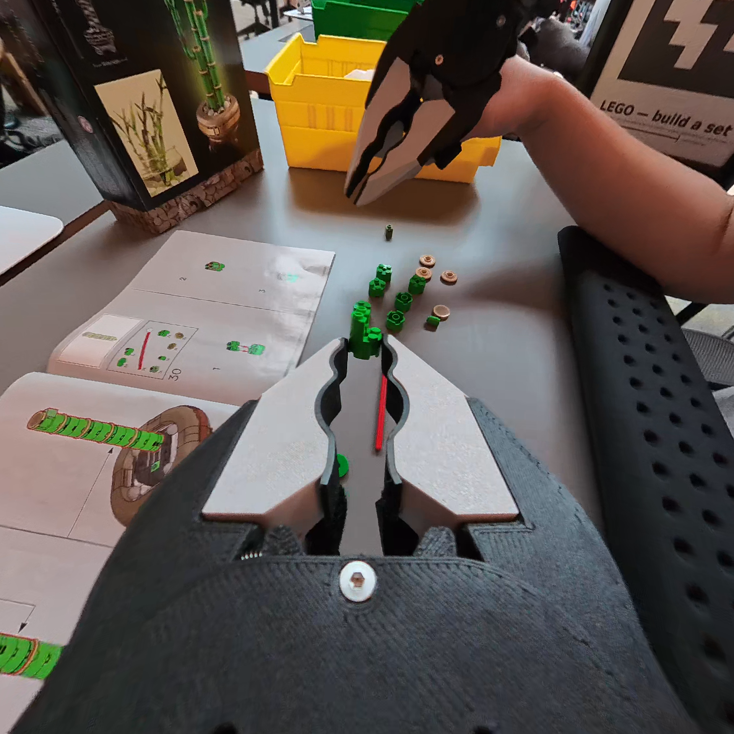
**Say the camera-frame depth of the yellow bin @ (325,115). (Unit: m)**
0.379 m

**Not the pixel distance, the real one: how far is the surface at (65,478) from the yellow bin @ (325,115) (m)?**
0.443 m

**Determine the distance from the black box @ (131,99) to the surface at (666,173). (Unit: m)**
0.474 m

